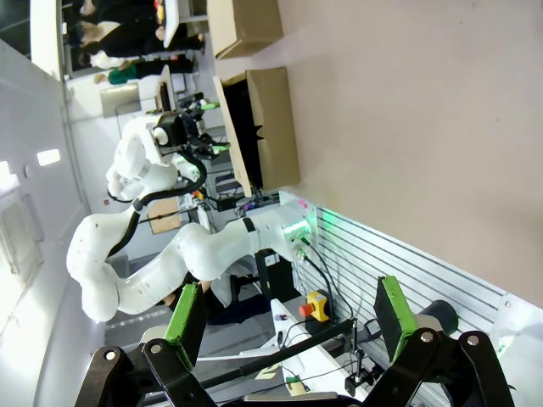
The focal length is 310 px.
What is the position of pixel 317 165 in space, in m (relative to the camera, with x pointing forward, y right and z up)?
(0.564, 0.085, 0.083)

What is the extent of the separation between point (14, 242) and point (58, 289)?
94.9 centimetres

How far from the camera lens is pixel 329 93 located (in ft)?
1.536

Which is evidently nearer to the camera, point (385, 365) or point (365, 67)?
point (365, 67)

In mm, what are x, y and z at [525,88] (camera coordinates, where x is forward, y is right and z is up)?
(192, 227, 109)

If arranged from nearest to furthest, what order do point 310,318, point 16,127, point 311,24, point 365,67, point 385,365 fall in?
point 365,67
point 311,24
point 385,365
point 310,318
point 16,127

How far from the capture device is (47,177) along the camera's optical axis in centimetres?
350.9

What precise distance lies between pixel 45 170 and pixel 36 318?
7.412 feet

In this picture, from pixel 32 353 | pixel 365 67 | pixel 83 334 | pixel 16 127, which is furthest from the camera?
pixel 83 334

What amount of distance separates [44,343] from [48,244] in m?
1.348

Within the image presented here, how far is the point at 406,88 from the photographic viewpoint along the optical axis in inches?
12.84

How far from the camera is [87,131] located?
17.325 feet

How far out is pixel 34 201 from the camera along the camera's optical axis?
2.846 metres

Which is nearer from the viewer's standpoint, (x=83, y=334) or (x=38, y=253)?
(x=38, y=253)

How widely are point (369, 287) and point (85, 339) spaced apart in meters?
3.863

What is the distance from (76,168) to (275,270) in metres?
4.725

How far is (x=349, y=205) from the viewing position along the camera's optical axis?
19.98 inches

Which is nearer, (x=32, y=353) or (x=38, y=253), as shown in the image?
(x=32, y=353)

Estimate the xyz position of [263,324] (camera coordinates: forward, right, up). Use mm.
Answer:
(3721, -106, -1431)

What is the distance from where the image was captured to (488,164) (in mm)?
256

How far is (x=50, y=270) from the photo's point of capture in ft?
9.485

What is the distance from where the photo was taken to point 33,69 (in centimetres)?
331.5

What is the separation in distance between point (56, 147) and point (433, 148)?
5407mm
